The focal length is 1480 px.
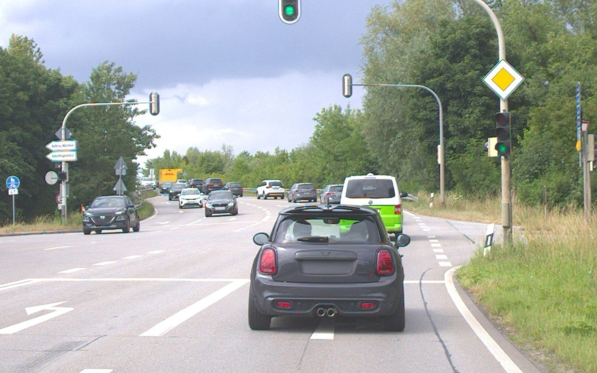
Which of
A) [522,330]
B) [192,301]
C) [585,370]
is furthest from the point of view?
[192,301]

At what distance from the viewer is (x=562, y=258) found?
2646 cm

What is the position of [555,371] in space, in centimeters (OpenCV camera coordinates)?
(226, 161, 1298)

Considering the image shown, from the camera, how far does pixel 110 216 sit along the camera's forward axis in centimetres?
5971

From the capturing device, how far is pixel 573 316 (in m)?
16.9

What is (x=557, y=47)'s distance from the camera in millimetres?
79477

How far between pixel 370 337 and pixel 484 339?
1209 mm

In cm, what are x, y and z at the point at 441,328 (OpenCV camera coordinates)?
(165, 162, 1697)

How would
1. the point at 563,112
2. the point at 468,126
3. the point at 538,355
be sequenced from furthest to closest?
the point at 468,126 > the point at 563,112 > the point at 538,355

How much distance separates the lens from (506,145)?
7922 centimetres

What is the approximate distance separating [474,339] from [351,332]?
1.46 meters

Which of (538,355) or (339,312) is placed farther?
(339,312)

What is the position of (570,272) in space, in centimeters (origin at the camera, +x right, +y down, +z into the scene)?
(435, 137, 2368)

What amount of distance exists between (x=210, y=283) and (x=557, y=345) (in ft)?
36.3

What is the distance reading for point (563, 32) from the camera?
78122 millimetres

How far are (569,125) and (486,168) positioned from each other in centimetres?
418

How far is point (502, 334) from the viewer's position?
1622 cm

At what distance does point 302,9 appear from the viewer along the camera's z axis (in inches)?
1161

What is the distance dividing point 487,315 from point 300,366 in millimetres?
6087

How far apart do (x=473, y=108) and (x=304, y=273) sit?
6461 centimetres

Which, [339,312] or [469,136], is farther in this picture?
[469,136]

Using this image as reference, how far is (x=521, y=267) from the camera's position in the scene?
25.8 metres
